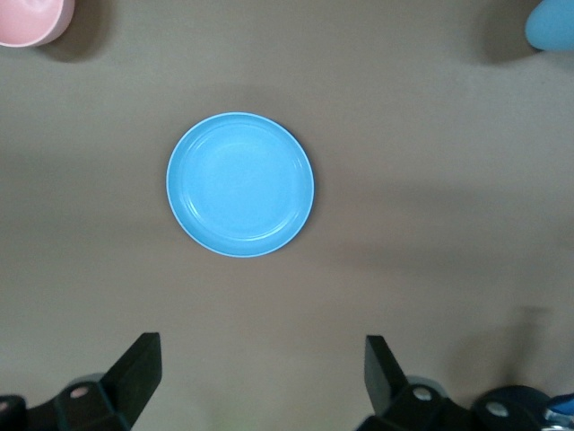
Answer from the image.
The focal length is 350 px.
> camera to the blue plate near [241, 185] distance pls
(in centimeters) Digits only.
48
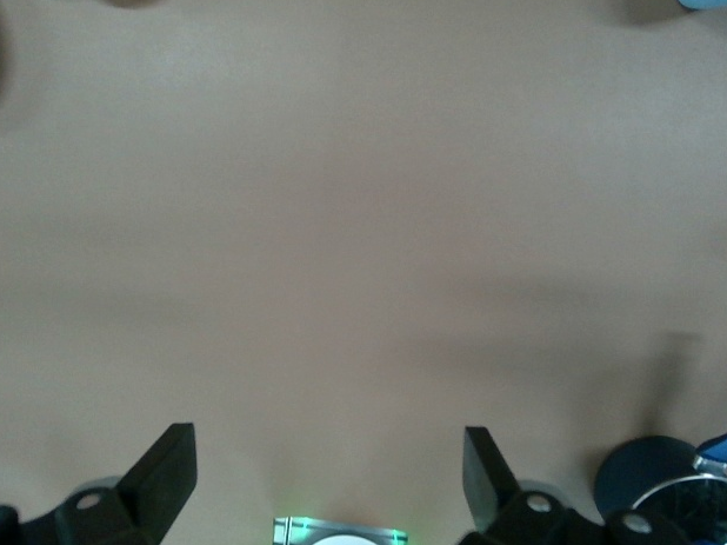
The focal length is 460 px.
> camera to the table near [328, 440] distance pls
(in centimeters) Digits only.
62
